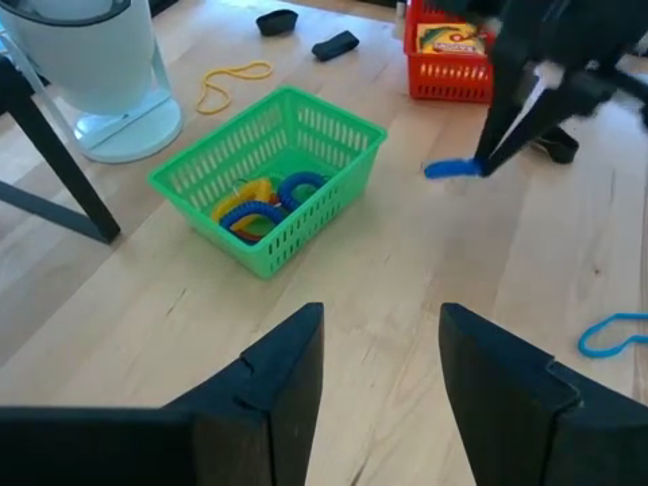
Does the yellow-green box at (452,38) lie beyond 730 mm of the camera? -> No
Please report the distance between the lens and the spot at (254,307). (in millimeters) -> 315 mm
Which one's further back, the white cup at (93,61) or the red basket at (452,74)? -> The red basket
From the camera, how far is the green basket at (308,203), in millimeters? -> 296 mm
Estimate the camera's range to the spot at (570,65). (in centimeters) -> 22.4 cm
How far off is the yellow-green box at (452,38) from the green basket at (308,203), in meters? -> 0.326 m
